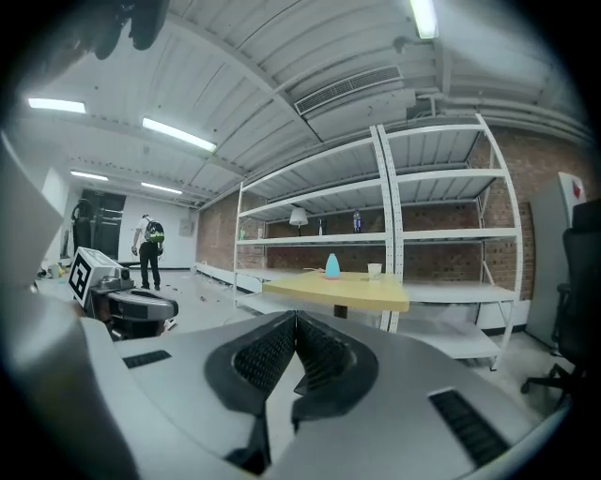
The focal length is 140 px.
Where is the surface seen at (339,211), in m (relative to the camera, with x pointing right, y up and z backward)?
(0.527, 0.368, -1.730)

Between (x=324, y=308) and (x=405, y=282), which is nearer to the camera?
(x=405, y=282)

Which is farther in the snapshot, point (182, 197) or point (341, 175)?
point (182, 197)

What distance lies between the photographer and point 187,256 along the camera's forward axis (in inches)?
187.76

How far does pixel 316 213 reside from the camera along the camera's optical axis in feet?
6.365

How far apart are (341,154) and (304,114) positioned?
2.903ft

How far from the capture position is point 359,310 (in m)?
1.548

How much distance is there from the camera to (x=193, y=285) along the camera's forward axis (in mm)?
2811

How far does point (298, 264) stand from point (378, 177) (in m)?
1.614

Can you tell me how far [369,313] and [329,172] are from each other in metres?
1.747

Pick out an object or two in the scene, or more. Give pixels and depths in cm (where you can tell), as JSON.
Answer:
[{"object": "cup", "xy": [376, 271], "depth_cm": 62.9}, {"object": "person", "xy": [148, 248]}]

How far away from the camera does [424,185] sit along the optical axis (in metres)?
0.874

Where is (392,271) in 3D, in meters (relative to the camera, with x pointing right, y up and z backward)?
(0.639, -0.210, -0.847)

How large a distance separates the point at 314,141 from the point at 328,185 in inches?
33.72

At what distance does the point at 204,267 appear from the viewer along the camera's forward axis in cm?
421.8

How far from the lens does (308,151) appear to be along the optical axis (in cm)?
211.8

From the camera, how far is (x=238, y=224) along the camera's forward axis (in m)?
2.036

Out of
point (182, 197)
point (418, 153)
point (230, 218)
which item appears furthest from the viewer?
point (182, 197)
